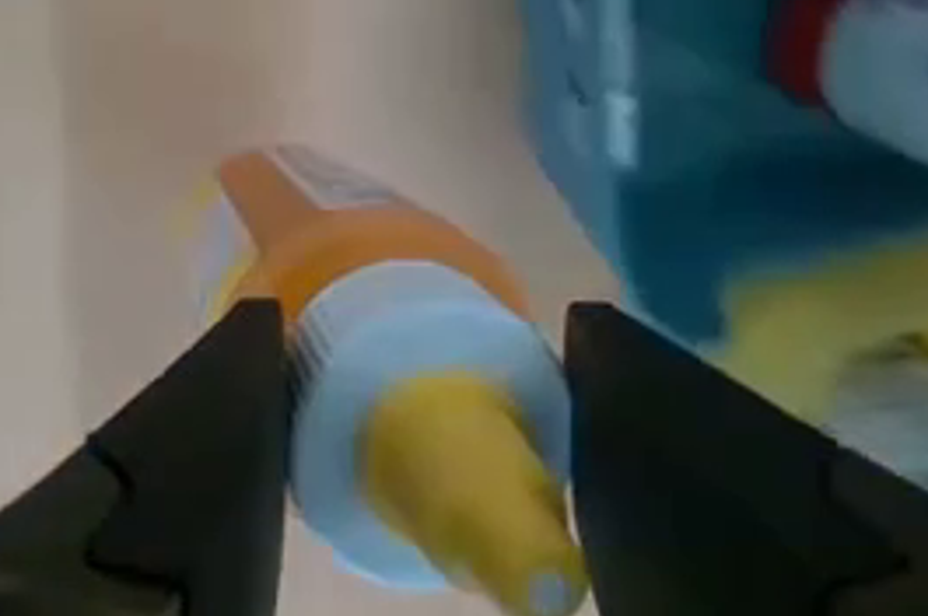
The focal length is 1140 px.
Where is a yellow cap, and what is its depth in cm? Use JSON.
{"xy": [460, 488], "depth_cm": 8.9}
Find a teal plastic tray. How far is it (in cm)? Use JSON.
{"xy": [719, 183], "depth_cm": 23.8}
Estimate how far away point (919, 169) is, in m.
0.239
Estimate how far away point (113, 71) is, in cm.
21.9
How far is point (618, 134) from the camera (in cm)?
18.4
